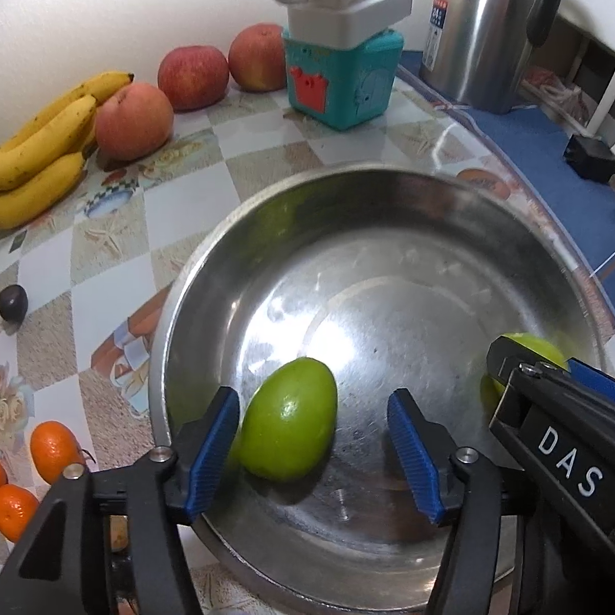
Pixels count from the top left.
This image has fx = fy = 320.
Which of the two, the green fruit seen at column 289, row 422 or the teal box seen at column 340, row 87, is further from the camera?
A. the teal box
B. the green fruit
A
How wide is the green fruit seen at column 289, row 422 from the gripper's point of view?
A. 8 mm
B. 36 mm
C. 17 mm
B
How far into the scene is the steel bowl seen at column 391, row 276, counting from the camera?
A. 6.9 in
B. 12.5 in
A
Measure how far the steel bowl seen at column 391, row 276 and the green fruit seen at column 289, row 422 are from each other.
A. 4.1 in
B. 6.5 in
A
